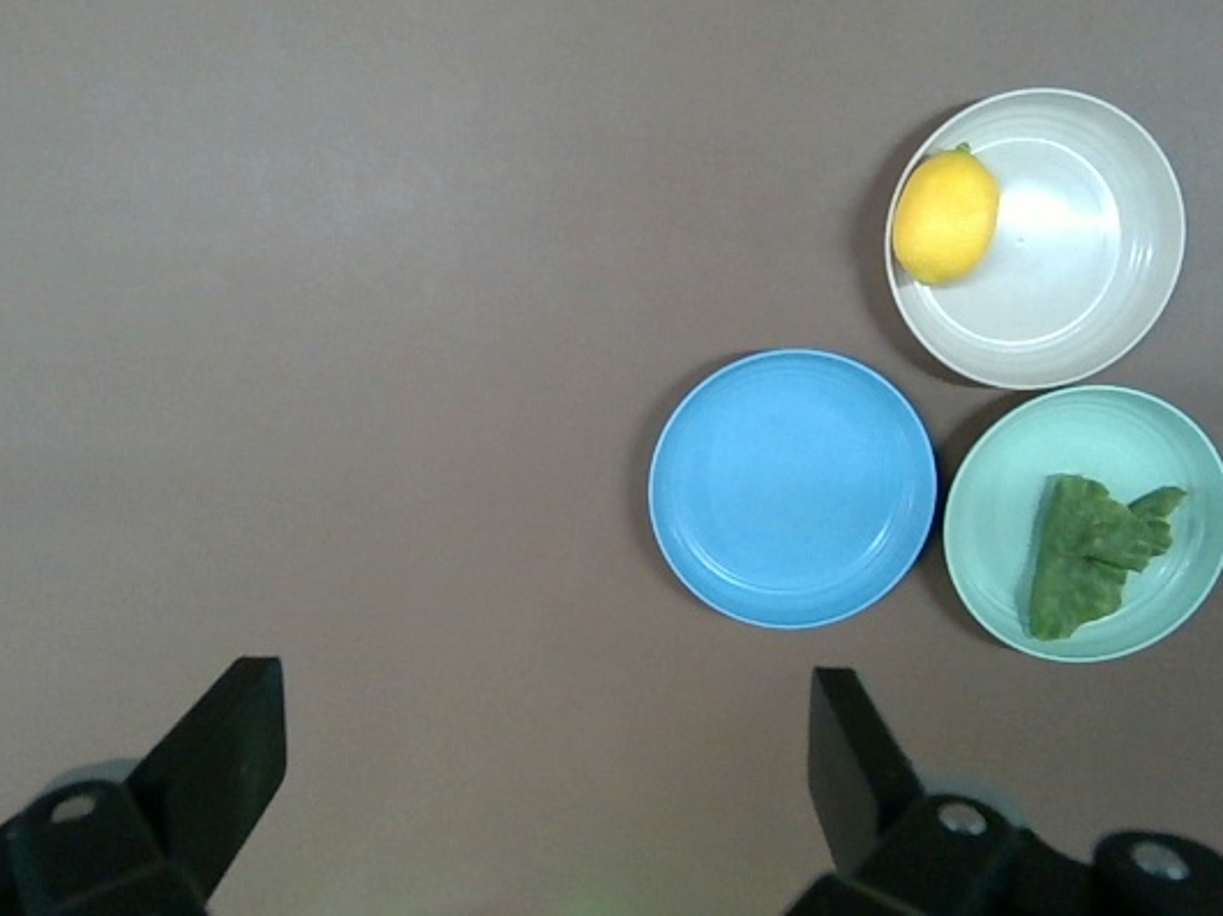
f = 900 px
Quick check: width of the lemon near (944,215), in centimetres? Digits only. 6.0
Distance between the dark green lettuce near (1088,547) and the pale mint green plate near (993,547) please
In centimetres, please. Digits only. 6.0
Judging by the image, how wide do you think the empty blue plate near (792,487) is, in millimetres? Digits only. 198
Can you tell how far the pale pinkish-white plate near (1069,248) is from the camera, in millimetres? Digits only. 607
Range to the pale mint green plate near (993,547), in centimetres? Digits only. 63.4
